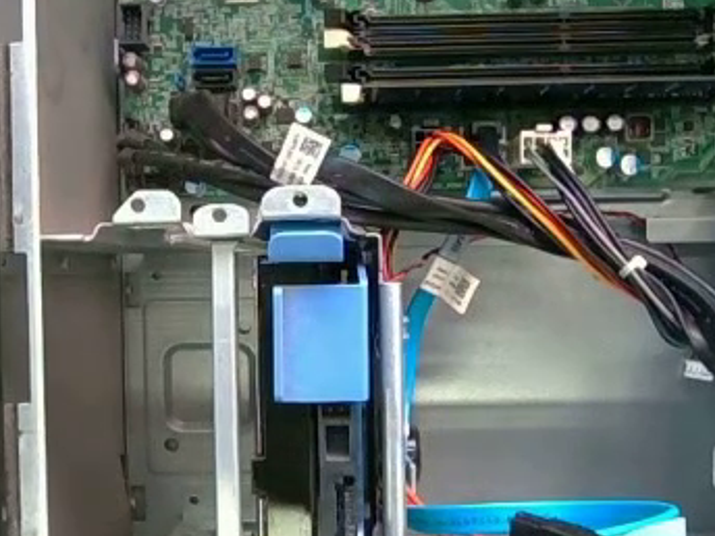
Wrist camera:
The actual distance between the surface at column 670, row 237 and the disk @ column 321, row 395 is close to 0.203 m.
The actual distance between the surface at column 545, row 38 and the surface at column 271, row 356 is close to 0.193 m.
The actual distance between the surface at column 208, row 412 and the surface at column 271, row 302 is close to 0.166 m.
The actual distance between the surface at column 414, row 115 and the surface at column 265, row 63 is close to 0.062 m.
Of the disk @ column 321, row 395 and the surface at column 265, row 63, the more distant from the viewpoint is the surface at column 265, row 63.
